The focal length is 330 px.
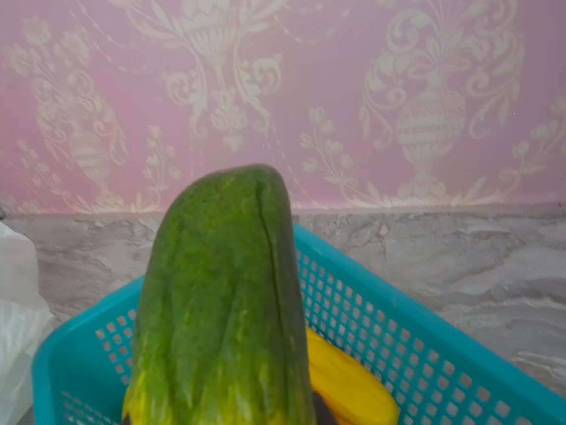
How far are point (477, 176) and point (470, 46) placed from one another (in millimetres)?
175

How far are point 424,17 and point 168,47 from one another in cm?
33.6

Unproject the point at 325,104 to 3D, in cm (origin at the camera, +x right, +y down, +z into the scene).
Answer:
(5.6, -14.5, 50.4)

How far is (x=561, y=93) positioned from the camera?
0.47 meters

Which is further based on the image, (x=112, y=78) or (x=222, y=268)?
(x=112, y=78)

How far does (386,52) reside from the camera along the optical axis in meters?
0.46

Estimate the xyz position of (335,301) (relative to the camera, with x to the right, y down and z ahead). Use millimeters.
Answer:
(46, 78, 324)

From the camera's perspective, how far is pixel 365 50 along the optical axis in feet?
1.52

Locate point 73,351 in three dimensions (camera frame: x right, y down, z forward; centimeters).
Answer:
(-19.1, 11.8, 27.1)

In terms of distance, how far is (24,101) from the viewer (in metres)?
0.54

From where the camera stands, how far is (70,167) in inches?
23.98

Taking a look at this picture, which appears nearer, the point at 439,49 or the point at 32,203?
the point at 439,49

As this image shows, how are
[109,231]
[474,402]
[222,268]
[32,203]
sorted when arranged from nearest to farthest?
1. [222,268]
2. [474,402]
3. [109,231]
4. [32,203]

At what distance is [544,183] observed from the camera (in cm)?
54.3

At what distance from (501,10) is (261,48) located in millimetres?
276

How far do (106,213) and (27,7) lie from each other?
13.41 inches

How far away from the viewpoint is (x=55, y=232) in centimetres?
59.4

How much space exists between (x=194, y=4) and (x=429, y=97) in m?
0.34

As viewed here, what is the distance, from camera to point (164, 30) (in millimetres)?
467

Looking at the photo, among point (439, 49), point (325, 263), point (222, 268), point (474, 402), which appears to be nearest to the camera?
point (222, 268)

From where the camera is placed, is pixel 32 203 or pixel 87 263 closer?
pixel 87 263

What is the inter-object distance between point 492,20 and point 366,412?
1.389ft

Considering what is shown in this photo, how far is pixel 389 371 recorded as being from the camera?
0.957ft
